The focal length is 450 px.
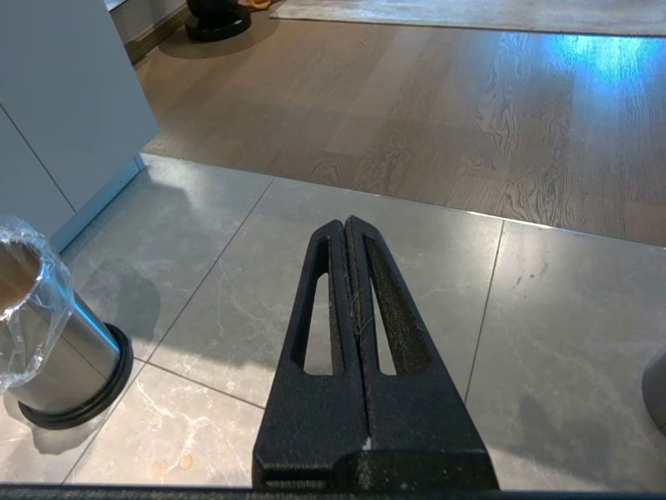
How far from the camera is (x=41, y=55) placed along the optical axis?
89.4 centimetres

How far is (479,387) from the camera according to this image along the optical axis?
0.805 m

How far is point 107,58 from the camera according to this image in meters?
1.041

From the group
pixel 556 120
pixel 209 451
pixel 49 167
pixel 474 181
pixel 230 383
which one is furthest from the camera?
pixel 556 120

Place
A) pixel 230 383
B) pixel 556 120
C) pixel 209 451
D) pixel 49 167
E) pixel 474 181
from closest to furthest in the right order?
pixel 209 451 < pixel 230 383 < pixel 49 167 < pixel 474 181 < pixel 556 120

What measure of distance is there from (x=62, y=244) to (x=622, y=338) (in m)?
1.245

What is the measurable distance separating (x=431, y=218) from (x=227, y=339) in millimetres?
548

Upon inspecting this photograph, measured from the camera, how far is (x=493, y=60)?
1545 millimetres

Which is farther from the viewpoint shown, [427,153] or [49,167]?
[427,153]

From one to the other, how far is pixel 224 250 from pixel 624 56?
1424 mm

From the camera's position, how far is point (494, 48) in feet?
5.226

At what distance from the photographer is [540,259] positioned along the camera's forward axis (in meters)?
0.979

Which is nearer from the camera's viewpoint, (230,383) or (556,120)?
(230,383)

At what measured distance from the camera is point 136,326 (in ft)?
3.093

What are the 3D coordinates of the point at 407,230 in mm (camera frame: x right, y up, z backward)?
(174, 43, -1063)

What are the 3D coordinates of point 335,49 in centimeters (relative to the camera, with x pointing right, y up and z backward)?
(0.8, 75.0, -168.8)

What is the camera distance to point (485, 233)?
3.399 feet

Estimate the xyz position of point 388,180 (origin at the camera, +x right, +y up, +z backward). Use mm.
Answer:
(144, 181, -1185)

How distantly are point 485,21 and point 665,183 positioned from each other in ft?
3.138

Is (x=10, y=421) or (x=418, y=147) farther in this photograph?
(x=418, y=147)

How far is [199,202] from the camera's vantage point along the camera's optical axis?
46.80 inches

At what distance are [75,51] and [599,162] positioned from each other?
4.214ft

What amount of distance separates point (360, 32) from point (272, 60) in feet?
1.210
